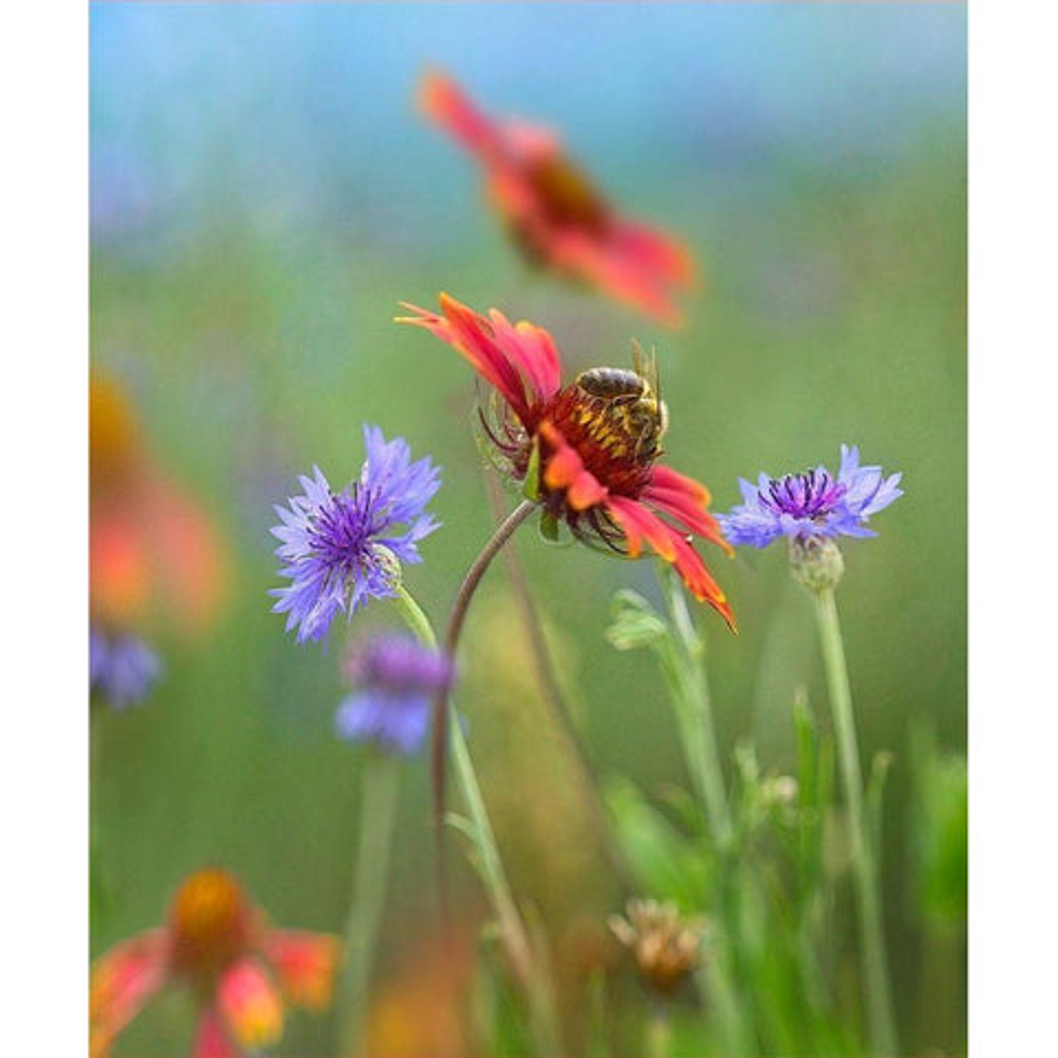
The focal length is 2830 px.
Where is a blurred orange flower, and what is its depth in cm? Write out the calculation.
Position in the image: (560, 208)
Endpoints: (422, 87), (679, 318)
Apparent size = sqrt((679 - 422)^2 + (318 - 87)^2) = 346 px
Actual size ≈ 5.7 cm
Distance = focal length * actual size / apparent size = 2830 * 5.7 / 346 = 46.6 cm
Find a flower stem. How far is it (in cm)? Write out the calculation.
Position in the image: (560, 699)
Endpoints: (486, 479), (627, 893)
Apparent size = sqrt((627 - 486)^2 + (893 - 479)^2) = 437 px
Actual size ≈ 7.1 cm
Distance = focal length * actual size / apparent size = 2830 * 7.1 / 437 = 46.0 cm
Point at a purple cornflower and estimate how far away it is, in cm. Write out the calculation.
Position in the image: (353, 536)
Endpoints: (287, 629), (411, 452)
Apparent size = sqrt((411 - 287)^2 + (629 - 452)^2) = 216 px
Actual size ≈ 3.3 cm
Distance = focal length * actual size / apparent size = 2830 * 3.3 / 216 = 43.2 cm
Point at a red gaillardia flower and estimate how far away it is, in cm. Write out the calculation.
Position in the image: (585, 444)
Endpoints: (444, 294), (730, 624)
Apparent size = sqrt((730 - 444)^2 + (624 - 294)^2) = 437 px
Actual size ≈ 6.6 cm
Distance = focal length * actual size / apparent size = 2830 * 6.6 / 437 = 42.7 cm
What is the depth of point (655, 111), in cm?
46.0
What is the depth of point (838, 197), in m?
0.459
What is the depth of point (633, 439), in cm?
42.6
